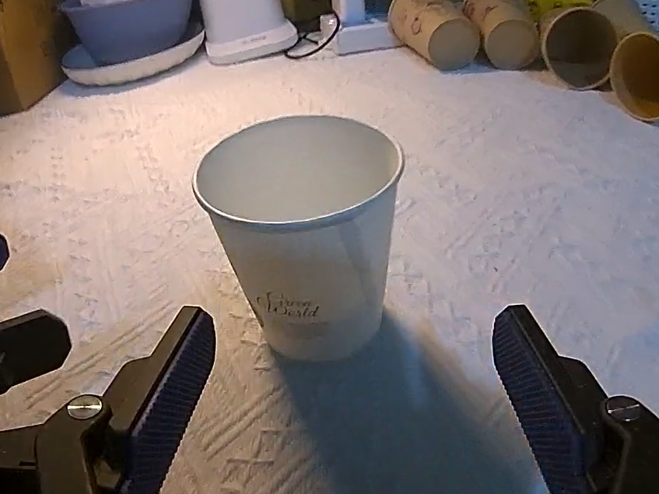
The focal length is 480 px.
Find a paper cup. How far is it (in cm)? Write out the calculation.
Position in the image: (297, 196)
Opposite edges: (273, 348), (306, 116)
Size in the image = sqrt((306 - 273)^2 + (348 - 116)^2) = 234 px
Real size: about 9.2 cm
Distance from the camera = focal length * real size / size in the image = 480 * 9.2 / 234 = 18.9 cm
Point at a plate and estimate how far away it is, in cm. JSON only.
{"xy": [81, 69], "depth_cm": 43.8}
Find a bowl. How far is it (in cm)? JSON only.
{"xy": [146, 24], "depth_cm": 44.4}
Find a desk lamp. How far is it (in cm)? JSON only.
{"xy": [245, 24], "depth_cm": 50.5}
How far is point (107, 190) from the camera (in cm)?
29.7
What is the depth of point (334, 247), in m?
0.14
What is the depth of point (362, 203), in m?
0.14
